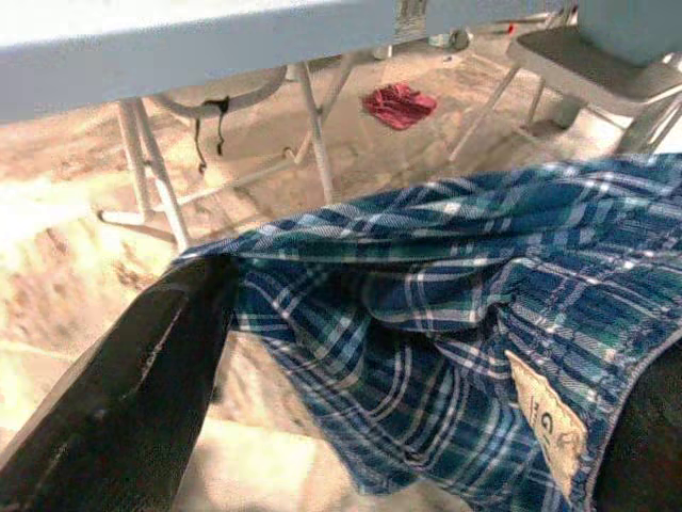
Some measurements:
i need the depth for the plaid cloth at (447, 320)
Answer in inches. Number only.
4.2
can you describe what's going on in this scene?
a gripper with dark fingers is holding up a blue plaid piece of clothing with a tan label on it. behind it there's a pale table with metal legs, a folding chair, and a crumpled reddish cloth lying on the floor. a dark strap is also hanging under the table.
Seen from the camera, which is farther off, the surface at (458, 255) or the surface at (563, 447)?
surface at (458, 255)
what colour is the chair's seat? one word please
grey
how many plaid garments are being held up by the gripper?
there is one plaid garment.
